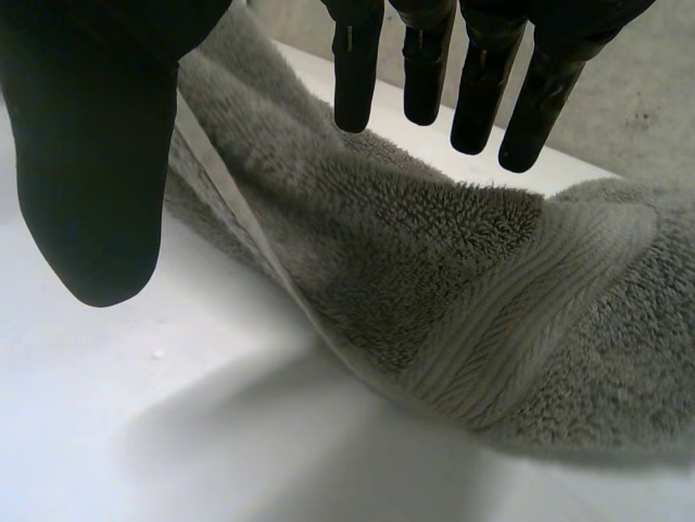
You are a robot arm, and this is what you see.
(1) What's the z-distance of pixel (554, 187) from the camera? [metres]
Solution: 0.456 metres
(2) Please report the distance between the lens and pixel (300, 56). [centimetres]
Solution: 81.5 centimetres
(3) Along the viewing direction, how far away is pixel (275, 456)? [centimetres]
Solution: 18.9 centimetres
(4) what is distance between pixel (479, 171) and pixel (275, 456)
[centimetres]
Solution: 35.6 centimetres
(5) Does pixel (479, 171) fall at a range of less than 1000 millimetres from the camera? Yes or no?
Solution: yes
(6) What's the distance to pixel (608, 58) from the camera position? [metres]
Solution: 0.546 metres
